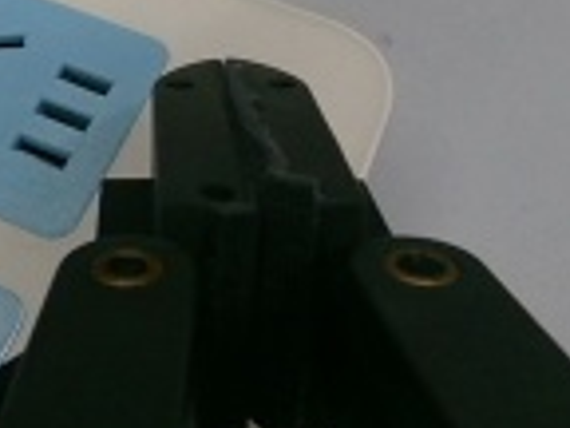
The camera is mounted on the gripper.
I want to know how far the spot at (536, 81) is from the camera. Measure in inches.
~6 inches

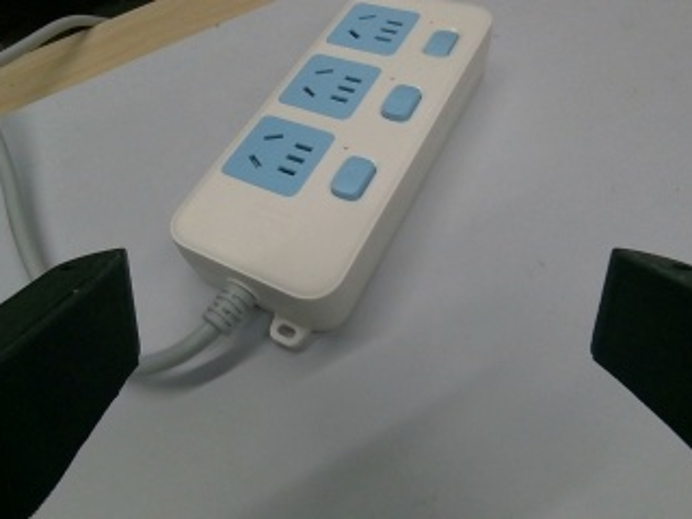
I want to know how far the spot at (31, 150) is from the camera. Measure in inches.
~10 inches

